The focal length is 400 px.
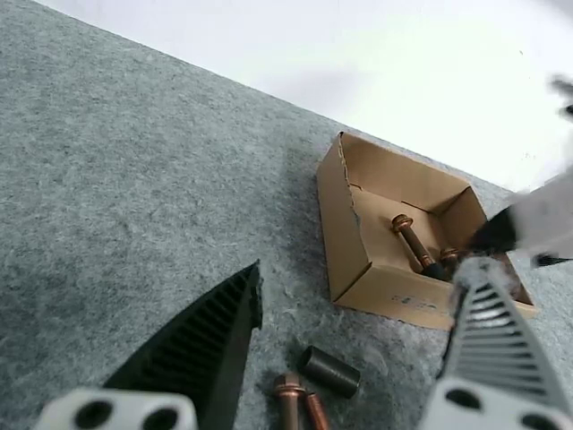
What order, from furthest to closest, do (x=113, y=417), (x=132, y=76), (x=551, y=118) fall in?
(x=551, y=118)
(x=132, y=76)
(x=113, y=417)

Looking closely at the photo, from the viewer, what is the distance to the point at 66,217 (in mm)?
245

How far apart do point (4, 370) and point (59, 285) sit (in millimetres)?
49

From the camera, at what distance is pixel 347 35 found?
1.397 ft

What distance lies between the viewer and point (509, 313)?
0.10m

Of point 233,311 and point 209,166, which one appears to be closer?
point 233,311

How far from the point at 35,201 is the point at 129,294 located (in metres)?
0.08

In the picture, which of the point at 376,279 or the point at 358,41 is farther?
the point at 358,41

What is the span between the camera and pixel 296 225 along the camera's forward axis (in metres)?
0.33

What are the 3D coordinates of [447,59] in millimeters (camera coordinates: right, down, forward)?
(177, -171, 449)

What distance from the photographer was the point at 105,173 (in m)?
0.28

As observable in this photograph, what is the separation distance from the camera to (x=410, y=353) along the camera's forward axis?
290mm

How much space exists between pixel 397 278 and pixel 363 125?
0.28 m

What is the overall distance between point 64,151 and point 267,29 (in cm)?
24.2

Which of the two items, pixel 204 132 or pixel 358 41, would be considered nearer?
pixel 204 132

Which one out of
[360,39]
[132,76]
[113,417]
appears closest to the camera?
[113,417]

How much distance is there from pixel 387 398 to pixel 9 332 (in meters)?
0.21

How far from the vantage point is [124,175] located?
11.37 inches

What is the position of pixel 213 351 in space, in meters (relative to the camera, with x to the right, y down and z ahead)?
(-0.017, 0.032, 0.095)

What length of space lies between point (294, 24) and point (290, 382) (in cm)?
34.5

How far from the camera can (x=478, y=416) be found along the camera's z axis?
0.220ft

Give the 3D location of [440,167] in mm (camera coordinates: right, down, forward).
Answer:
(204, -62, 538)

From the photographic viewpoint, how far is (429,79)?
0.46 metres
